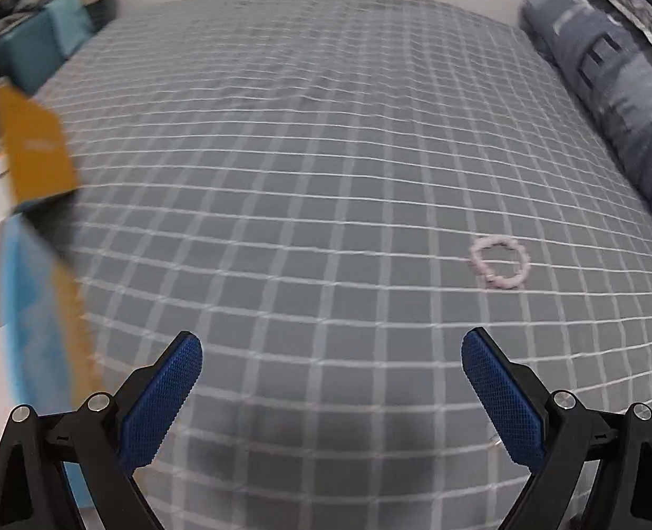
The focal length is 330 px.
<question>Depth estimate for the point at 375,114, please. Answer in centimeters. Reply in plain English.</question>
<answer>Approximately 45.5 centimeters.</answer>
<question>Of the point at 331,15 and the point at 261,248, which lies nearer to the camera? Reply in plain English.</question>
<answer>The point at 261,248 is closer.</answer>
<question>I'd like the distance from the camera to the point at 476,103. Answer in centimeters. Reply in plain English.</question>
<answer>Its depth is about 49.9 centimeters.</answer>
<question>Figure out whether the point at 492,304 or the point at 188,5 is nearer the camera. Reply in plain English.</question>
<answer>The point at 492,304 is the nearer one.</answer>
